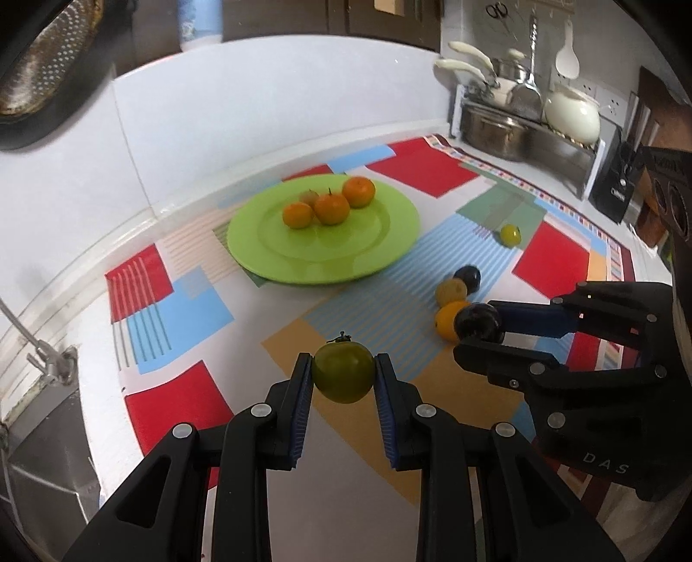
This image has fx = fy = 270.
Operator: Estimate the green tomato's real width, not how big it looks in the image. Reply in plain English.
Robot: 0.03 m, roughly.
Operator: quick check: the green plate or the steel pot closer to cam? Reply in plain English.
Robot: The green plate sits closer.
Operator: Measure how far the green tomato at (344, 377) and the steel pot at (497, 129) are from each other. Reply in plain English.
Robot: That's roughly 0.68 m.
